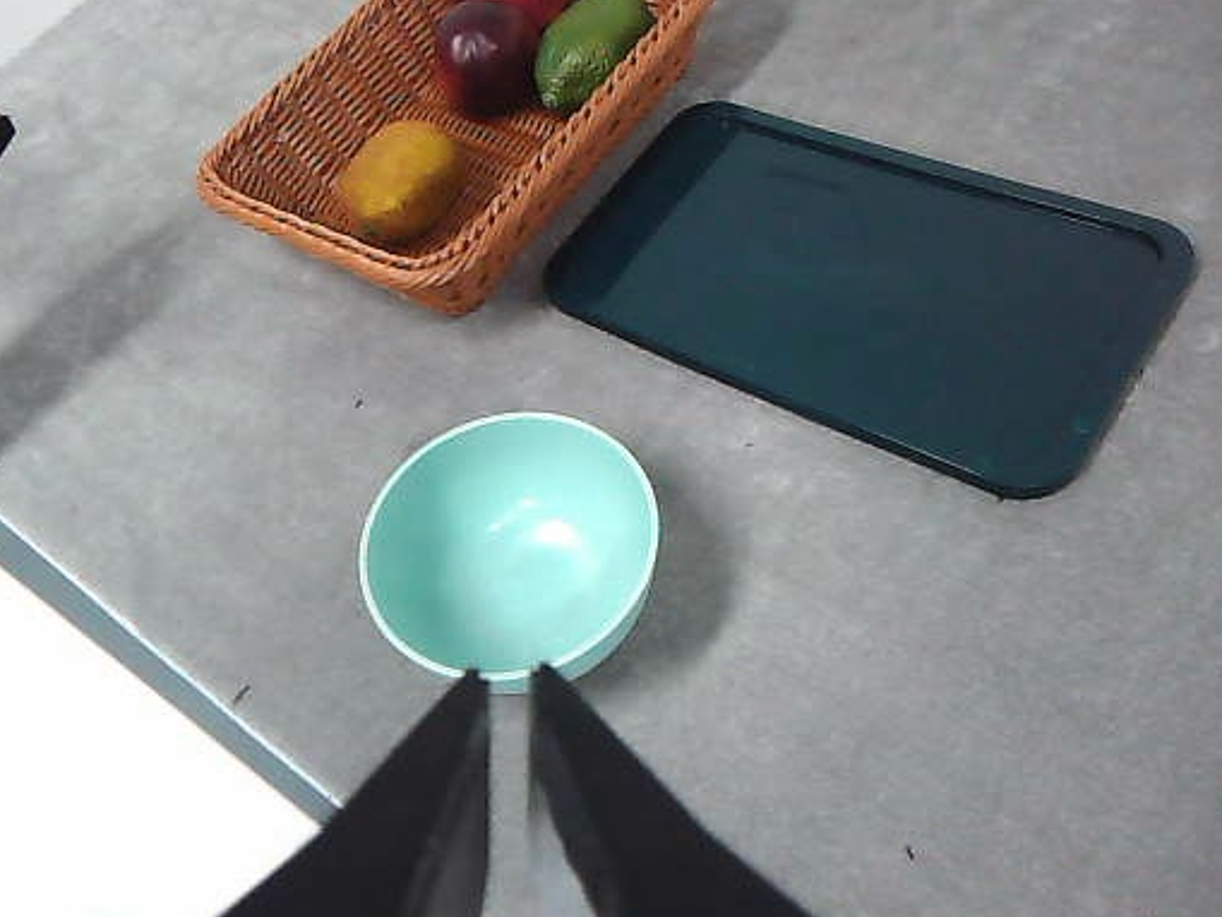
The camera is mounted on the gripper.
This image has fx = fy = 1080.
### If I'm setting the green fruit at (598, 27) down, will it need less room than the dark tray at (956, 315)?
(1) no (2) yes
(2)

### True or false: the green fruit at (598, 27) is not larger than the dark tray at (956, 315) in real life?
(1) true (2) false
(1)

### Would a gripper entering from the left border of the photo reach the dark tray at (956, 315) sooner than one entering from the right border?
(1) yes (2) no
(2)

